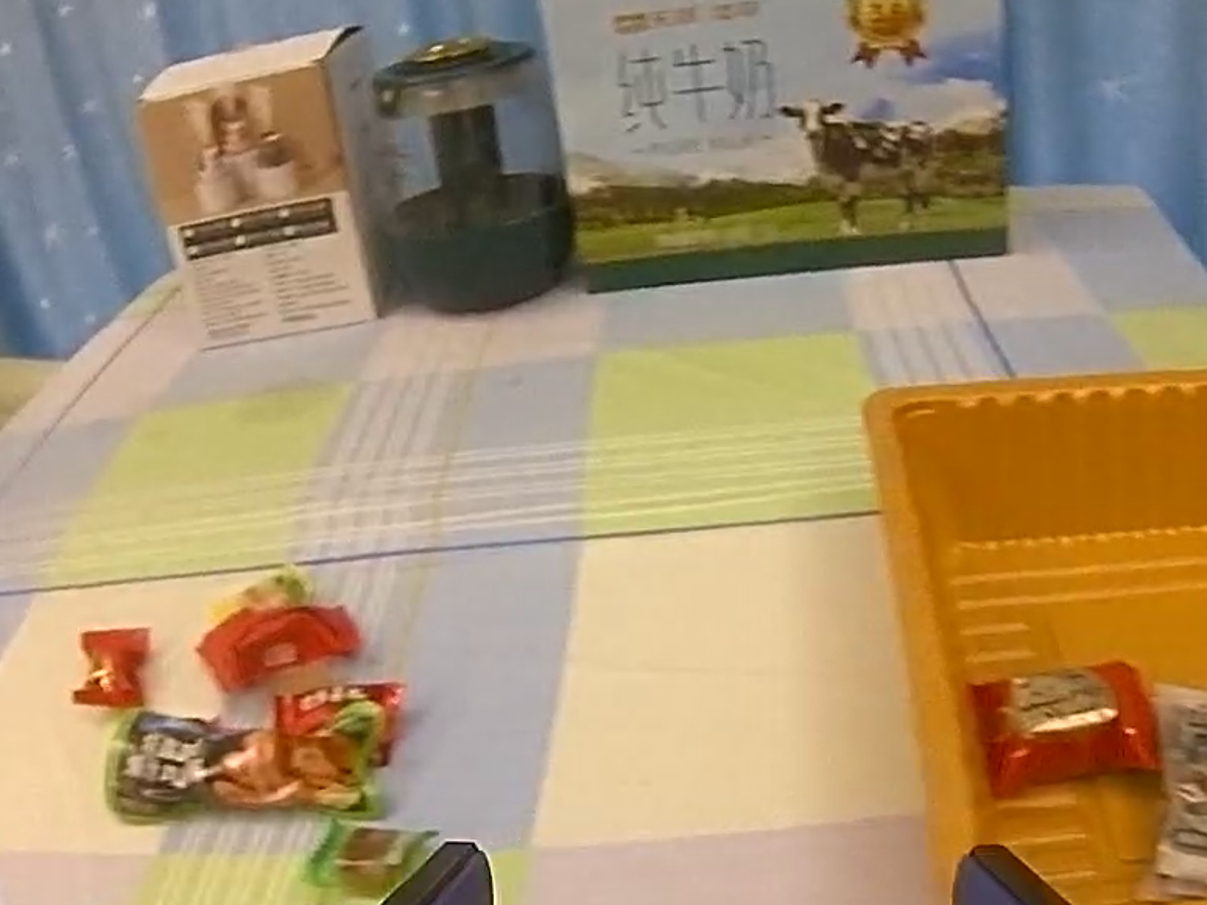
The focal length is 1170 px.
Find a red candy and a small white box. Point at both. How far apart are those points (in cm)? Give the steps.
Red candy: pixel (1050, 723), depth ≈ 36.5 cm
Small white box: pixel (262, 147), depth ≈ 66.2 cm
Difference in the image plane ≈ 51.0 cm
Depth difference = 66.2 − 36.5 = 29.7 cm
Distance = √(difference in the image plane² + depth difference²) = √(51.0² + 29.7²) = 59.0 cm
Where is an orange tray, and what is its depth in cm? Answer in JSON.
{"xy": [1206, 527], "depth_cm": 48.0}
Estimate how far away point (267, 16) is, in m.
0.973
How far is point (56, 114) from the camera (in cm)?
113.8
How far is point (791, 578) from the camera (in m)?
0.488
